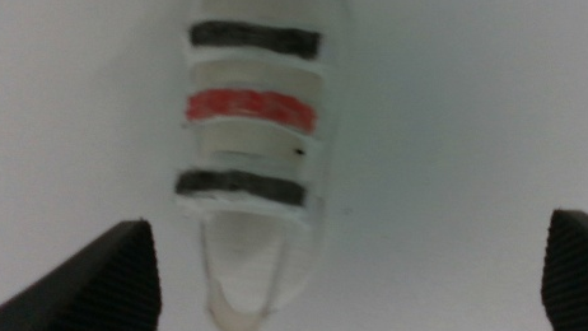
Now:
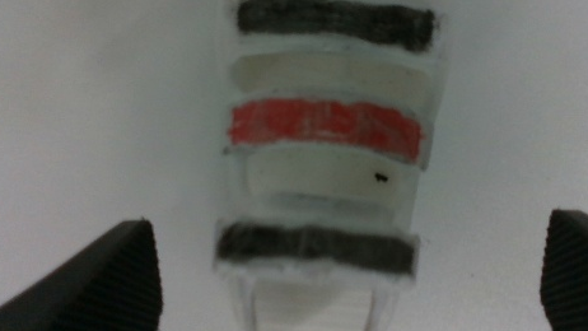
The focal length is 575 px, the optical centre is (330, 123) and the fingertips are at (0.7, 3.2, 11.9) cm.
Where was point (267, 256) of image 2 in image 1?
[206, 190]
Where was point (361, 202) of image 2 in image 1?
[270, 158]
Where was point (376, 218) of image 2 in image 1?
[280, 169]
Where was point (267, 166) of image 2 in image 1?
[211, 135]
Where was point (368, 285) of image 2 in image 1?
[274, 213]
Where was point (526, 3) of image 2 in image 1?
[408, 30]
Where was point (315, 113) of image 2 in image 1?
[237, 98]
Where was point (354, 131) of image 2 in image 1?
[264, 110]
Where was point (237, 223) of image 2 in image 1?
[188, 170]
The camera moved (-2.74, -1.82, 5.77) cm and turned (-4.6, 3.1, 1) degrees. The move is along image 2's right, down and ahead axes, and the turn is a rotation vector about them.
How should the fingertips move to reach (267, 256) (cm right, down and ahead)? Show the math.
In image 1: (206, 190)
Lens distortion: small
With the camera's turn undone = (206, 190) rotated by (4.6, -3.1, -1) degrees = (175, 147)
Parallax in y = 147 − 256 = -109 px
Pixels from centre = 147 − 123 = 24 px
Depth = (focal length × move down − pixels from centre × move ahead) ÷ parallax = (575 × (-1.82) − 24 × 5.77) ÷ (-109) = (-1046.5 − 138.48) ÷ (-109) = -1184.98 ÷ (-109) = 10.9 cm
Right of the camera = (x − centre x) × depth ÷ focal length = (267 − 330) × 10.9 ÷ 575 = -1.2 cm
Down from the camera = (y − centre y) × depth ÷ focal length = (256 − 123) × 10.9 ÷ 575 = 2.5 cm
From the fingertips = (right, down, depth) − fingertips = (-1.2, 2.5, 10.9) − (0.7, 3.2, 11.9) = (-1.9, -0.7, -1.0) cm
Between the fingers? yes
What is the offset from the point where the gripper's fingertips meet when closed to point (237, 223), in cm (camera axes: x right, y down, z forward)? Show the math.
In image 1: (188, 170)
Lens distortion: small
With the camera's turn undone = (188, 170) rotated by (4.6, -3.1, -1) degrees = (156, 127)
Parallax in y = 127 − 223 = -96 px
Pixels from centre = 127 − 123 = 4 px
Depth = (focal length × move down − pixels from centre × move ahead) ÷ parallax = (575 × (-1.82) − 4 × 5.77) ÷ (-96) = (-1046.5 − 23.08) ÷ (-96) = -1069.58 ÷ (-96) = 11.1 cm
Right of the camera = (x − centre x) × depth ÷ focal length = (237 − 330) × 11.1 ÷ 575 = -1.8 cm
Down from the camera = (y − centre y) × depth ÷ focal length = (223 − 123) × 11.1 ÷ 575 = 1.9 cm
From the fingertips = (right, down, depth) − fingertips = (-1.8, 1.9, 11.1) − (0.7, 3.2, 11.9) = (-2.5, -1.3, -0.8) cm
Between the fingers? maybe
